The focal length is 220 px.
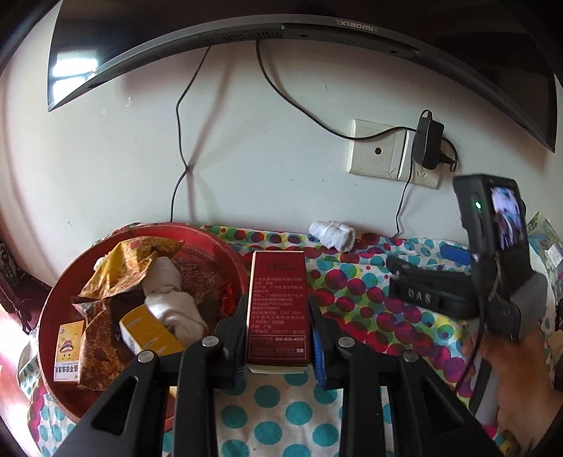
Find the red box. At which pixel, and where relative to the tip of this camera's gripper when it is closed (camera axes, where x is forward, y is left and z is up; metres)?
(276,309), offset (-0.037, 0.000, 0.005)

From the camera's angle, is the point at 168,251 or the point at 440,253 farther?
the point at 440,253

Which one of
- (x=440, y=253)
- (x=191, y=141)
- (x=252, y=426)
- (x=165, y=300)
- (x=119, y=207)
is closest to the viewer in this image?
(x=252, y=426)

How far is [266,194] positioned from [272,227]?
64 millimetres

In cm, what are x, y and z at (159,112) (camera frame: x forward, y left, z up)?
(26.7, 19.2, 21.2)

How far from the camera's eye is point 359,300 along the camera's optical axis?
265mm

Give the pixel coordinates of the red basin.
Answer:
(63, 316)

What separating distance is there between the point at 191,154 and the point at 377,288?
0.351 m

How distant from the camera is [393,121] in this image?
0.250 meters

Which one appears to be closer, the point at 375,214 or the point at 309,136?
the point at 309,136

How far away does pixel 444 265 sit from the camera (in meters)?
0.297

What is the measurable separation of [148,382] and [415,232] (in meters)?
0.445

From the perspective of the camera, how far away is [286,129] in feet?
0.926

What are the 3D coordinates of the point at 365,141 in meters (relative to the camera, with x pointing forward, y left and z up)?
(0.272, -0.127, 0.147)

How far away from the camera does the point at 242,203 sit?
36.1 centimetres

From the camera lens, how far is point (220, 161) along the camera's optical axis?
0.319 metres

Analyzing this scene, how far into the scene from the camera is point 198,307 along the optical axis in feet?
0.823

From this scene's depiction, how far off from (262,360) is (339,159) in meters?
0.299

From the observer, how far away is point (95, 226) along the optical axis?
0.423m
